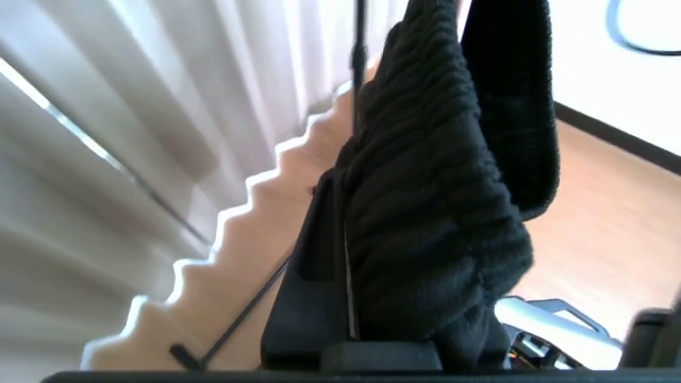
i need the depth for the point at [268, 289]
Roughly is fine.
Approx. 1.30 meters.

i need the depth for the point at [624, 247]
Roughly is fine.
Approx. 1.33 meters.

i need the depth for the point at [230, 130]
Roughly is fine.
Approx. 1.19 meters.

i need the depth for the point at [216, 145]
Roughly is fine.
Approx. 1.15 meters.

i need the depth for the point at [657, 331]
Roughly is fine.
Approx. 0.44 meters.

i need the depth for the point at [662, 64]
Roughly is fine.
Approx. 1.26 meters.

